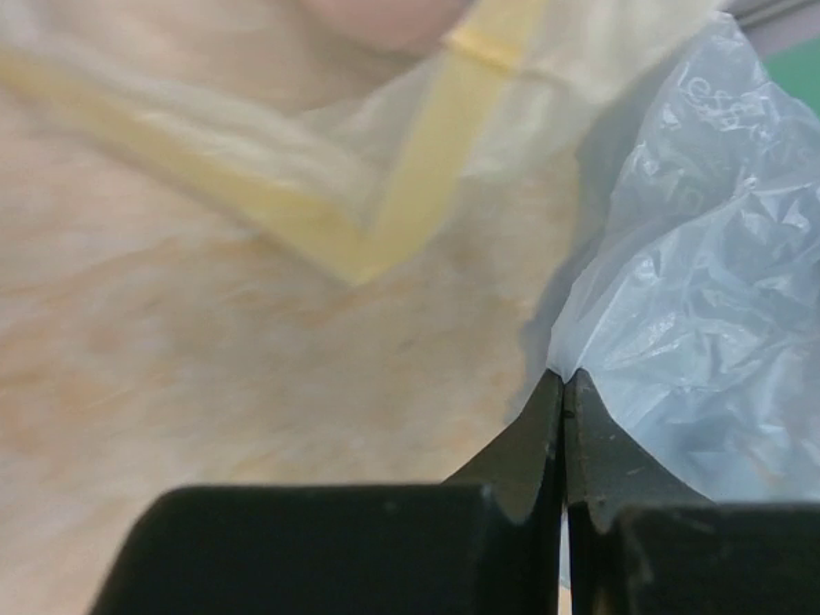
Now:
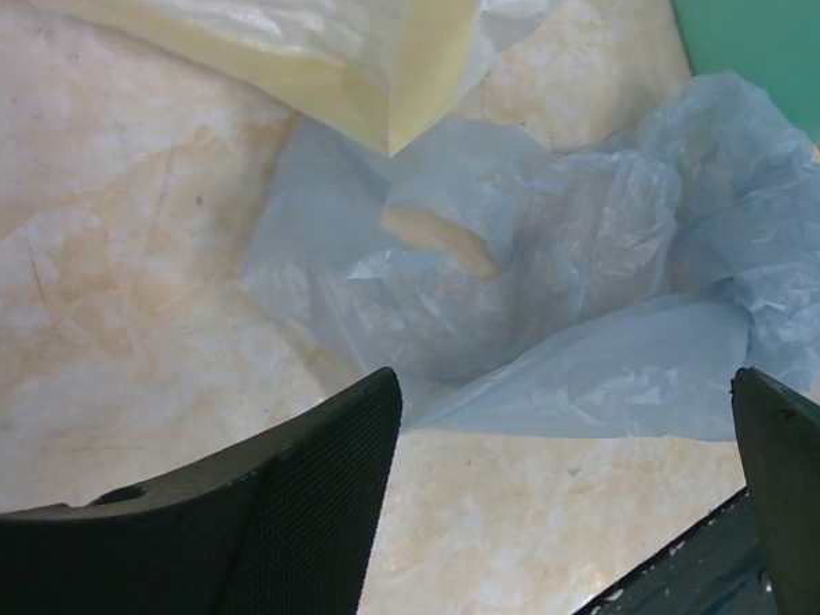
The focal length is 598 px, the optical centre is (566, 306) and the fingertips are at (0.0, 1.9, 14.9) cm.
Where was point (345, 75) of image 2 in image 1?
[325, 211]
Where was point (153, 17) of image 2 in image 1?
[170, 144]
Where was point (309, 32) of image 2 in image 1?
[300, 171]
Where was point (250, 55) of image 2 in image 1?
[242, 184]
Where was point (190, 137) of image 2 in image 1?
[156, 245]
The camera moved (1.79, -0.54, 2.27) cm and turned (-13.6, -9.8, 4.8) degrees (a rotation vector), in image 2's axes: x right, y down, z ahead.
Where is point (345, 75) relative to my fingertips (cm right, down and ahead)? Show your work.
Same point in image 1: (325, 211)
Lens distortion: small
Without the rotation = (325, 211) rotated by (13.6, 9.8, -4.8) degrees = (413, 84)
Disparity in x = 413 - 345 = 68 px
Pixels from centre = 413 - 566 = -153 px
Depth = (focal length * move right - pixels from centre * move ahead) / disparity = (598 * 1.79 - (-153) * 2.27) / 68 = (1070.42 - (-347.31)) / 68 = 1417.73 / 68 = 20.8 cm
Right of the camera = (x - centre x) * depth / focal length = (345 - 566) * 20.8 / 598 = -7.7 cm
Down from the camera = (y - centre y) * depth / focal length = (75 - 306) * 20.8 / 598 = -8.0 cm
From the fingertips = (right, down, depth) - fingertips = (-7.7, -8.0, 20.8) - (0.0, 1.9, 14.9) = (-7.7, -9.9, 5.9) cm
Is that point where the fingertips would close? no
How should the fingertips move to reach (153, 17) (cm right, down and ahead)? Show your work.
Same point in image 1: (170, 144)
Lens distortion: small
Without the rotation = (170, 144) rotated by (13.6, 9.8, -4.8) degrees = (260, 34)
Disparity in x = 260 - 153 = 107 px
Pixels from centre = 260 - 566 = -306 px
Depth = (focal length * move right - pixels from centre * move ahead) / disparity = (598 * 1.79 - (-306) * 2.27) / 107 = (1070.42 - (-694.62)) / 107 = 1765.04 / 107 = 16.5 cm
Right of the camera ~ -11.6 cm
Down from the camera ~ -8.1 cm
From the fingertips = (right, down, depth) - fingertips = (-11.6, -8.1, 16.5) - (0.0, 1.9, 14.9) = (-11.6, -10.0, 1.6) cm
Is that point where the fingertips would close? no
